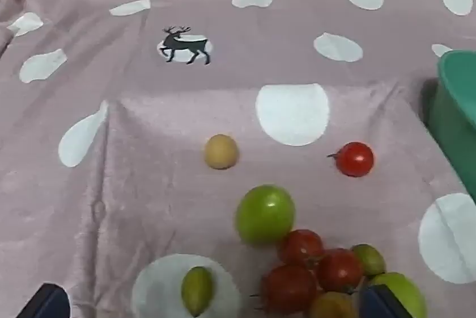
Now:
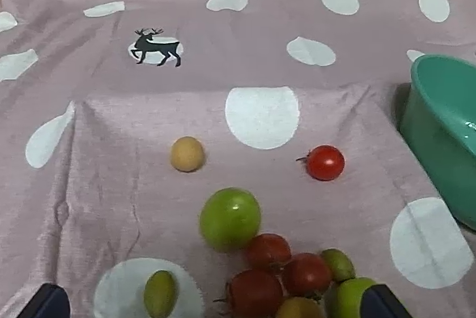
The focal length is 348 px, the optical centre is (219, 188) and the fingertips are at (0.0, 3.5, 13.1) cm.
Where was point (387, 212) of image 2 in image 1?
[416, 208]
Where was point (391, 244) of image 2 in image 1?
[420, 239]
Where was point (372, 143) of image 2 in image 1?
[400, 139]
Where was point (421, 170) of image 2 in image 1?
[448, 165]
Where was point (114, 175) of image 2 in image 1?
[148, 174]
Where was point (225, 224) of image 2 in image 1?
[260, 220]
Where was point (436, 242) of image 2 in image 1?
[463, 238]
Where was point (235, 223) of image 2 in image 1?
[270, 220]
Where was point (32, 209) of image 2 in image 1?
[67, 207]
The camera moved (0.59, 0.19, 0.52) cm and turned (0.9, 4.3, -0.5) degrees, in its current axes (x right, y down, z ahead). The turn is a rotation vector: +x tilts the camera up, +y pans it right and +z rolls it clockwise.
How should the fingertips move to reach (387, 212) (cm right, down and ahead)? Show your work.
Match in image 1: (416, 208)
Lens distortion: too large to triangulate
Depth ≈ 24.1 cm
Right of the camera ≈ 12.7 cm
Down from the camera ≈ 1.8 cm
From the fingertips = (right, down, depth) − fingertips = (12.7, 1.8, 24.1) − (0.0, 3.5, 13.1) = (12.7, -1.7, 11.0) cm
Would closing now pinch that exact spot? no
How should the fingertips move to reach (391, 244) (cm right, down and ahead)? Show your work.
Match in image 1: (420, 239)
Lens distortion: too large to triangulate
Depth ≈ 22.6 cm
Right of the camera ≈ 12.4 cm
Down from the camera ≈ 4.0 cm
From the fingertips = (right, down, depth) − fingertips = (12.4, 4.0, 22.6) − (0.0, 3.5, 13.1) = (12.4, 0.5, 9.5) cm
Would closing now pinch that exact spot? no
